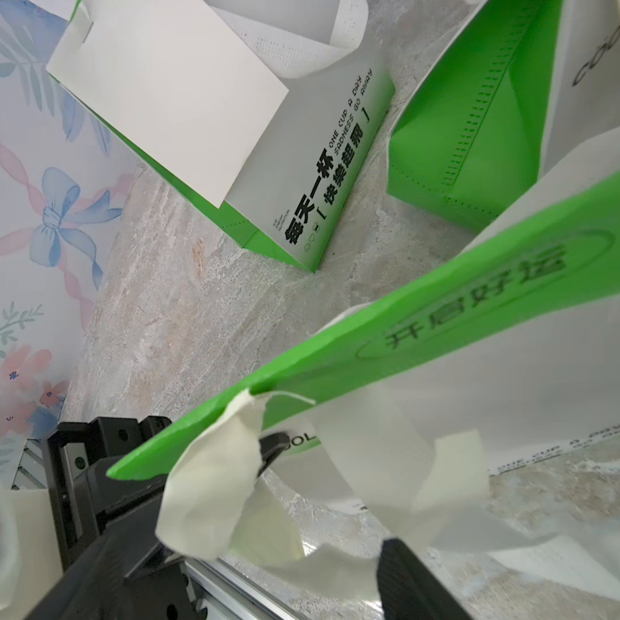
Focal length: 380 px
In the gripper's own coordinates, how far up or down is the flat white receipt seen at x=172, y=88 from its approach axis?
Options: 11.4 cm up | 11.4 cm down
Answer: 11.4 cm up
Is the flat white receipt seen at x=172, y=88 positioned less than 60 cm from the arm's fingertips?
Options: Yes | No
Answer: Yes
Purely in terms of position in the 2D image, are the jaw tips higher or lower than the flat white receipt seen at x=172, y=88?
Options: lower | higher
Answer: lower
